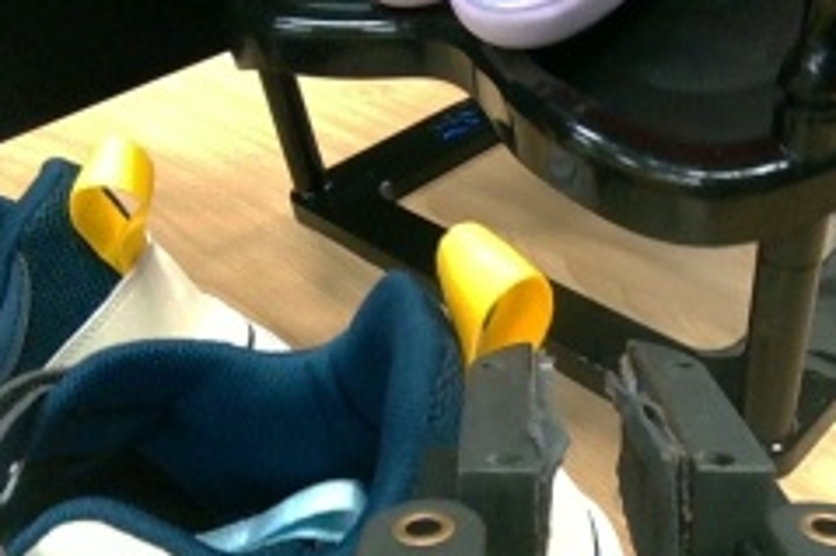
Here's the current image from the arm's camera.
Measured along its longest side, the yellow-lettered strap located at [113, 183] is about 32 mm.
The estimated depth of the yellow-lettered strap located at [113, 183] from the camera is 192 mm.
